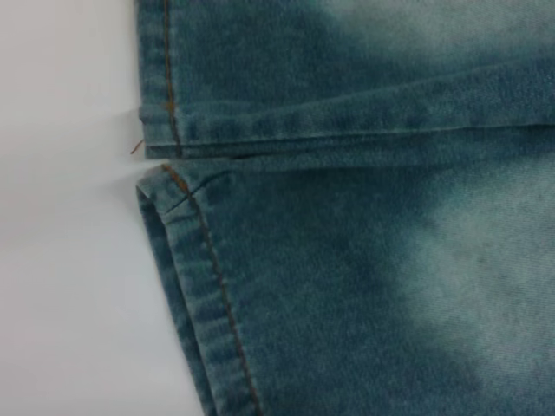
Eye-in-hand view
**The shorts at 196,261 — depth?
(a) 12cm
(b) 45cm
(c) 23cm
(d) 6cm**
(c)

**How far away from the viewer does pixel 114,340 sit?
(a) 23cm
(b) 41cm**
(a)

**In three-dimensional space, how far apart are pixel 457,96 and the shorts at 196,261?
(a) 13cm
(b) 6cm
(c) 18cm
(d) 9cm**
(a)

**Give me the range from the camera to pixel 457,96.
(a) 34cm
(b) 13cm
(c) 21cm
(d) 54cm**
(c)

**Compute the depth of pixel 90,196 in camera coordinates.
(a) 40cm
(b) 23cm**
(b)

**Quick check: how far is pixel 22,47 from pixel 15,189?
(a) 7cm
(b) 13cm**
(a)

**Pixel 310,134 is how far from the camera?
(a) 21cm
(b) 15cm
(c) 10cm**
(a)

**What is the depth value of pixel 22,47?
(a) 24cm
(b) 49cm
(c) 12cm
(d) 6cm**
(a)

